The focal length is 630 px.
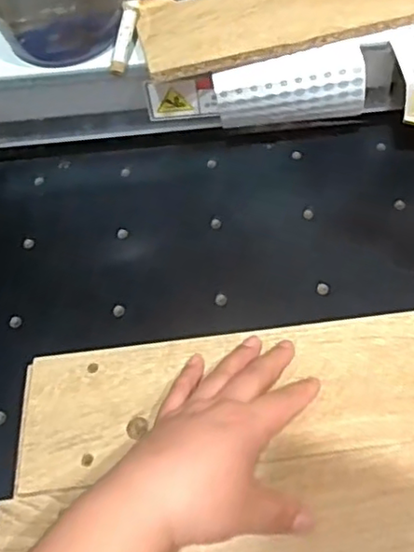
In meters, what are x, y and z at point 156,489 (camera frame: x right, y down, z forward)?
(-0.025, 0.107, 0.357)

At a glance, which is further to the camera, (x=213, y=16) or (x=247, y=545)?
(x=213, y=16)

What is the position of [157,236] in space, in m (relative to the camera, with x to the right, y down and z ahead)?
(-0.043, -0.037, 0.562)

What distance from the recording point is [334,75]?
516 millimetres

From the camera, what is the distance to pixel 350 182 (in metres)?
0.574

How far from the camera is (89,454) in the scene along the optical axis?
0.444 metres

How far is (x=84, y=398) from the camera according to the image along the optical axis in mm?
469

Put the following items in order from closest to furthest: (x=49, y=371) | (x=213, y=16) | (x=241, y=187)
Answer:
(x=49, y=371), (x=213, y=16), (x=241, y=187)

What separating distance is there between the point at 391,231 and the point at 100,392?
0.890ft

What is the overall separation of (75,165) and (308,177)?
0.742 feet

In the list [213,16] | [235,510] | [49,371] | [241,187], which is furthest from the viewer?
[241,187]

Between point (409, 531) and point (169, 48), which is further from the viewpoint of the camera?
point (169, 48)

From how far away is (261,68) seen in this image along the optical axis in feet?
1.688

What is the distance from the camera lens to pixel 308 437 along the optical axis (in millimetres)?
438

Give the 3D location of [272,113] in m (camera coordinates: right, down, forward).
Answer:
(0.059, -0.146, 0.548)

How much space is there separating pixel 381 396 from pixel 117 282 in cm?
23.0

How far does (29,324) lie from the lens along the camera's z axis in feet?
1.734

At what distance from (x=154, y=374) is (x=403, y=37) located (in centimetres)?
34.2

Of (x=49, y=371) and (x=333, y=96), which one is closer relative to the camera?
(x=49, y=371)

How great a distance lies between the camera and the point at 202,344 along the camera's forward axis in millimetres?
484

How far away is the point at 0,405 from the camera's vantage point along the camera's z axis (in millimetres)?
499

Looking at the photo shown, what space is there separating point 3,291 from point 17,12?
228 millimetres

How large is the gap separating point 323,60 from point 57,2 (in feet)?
0.730
